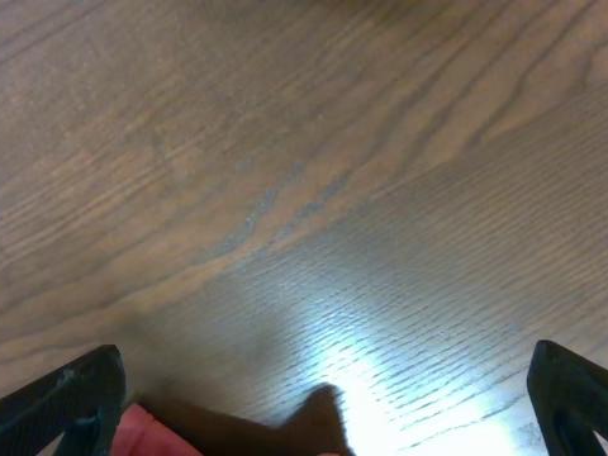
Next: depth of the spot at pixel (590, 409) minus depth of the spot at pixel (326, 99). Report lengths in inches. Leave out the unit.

-7.1

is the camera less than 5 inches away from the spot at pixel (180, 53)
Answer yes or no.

No

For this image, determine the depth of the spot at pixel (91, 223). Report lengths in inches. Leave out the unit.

11.3

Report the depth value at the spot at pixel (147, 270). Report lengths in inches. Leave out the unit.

11.3

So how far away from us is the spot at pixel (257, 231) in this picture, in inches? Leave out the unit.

10.7

